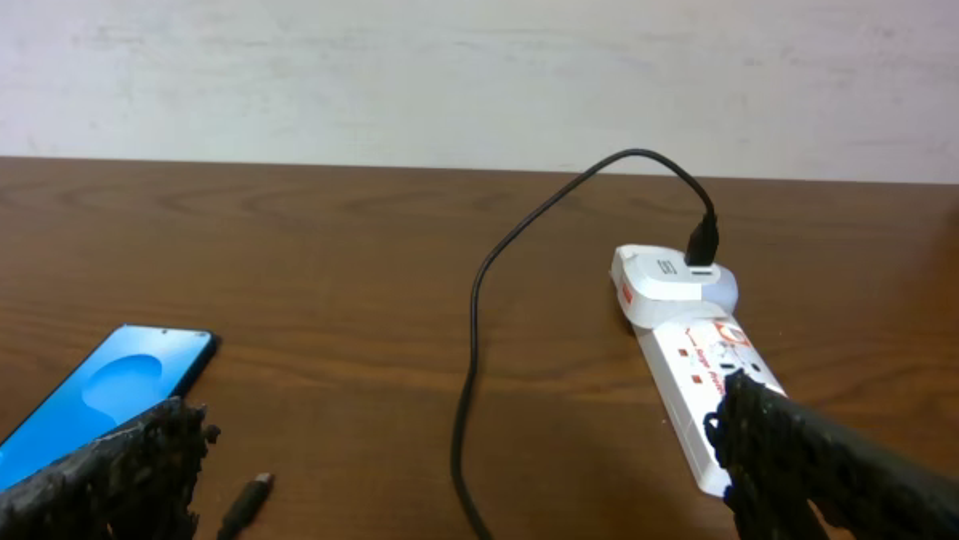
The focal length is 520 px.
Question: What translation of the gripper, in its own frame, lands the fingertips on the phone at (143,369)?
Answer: 186 mm to the left / 129 mm down / 186 mm forward.

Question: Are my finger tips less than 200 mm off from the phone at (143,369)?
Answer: No.

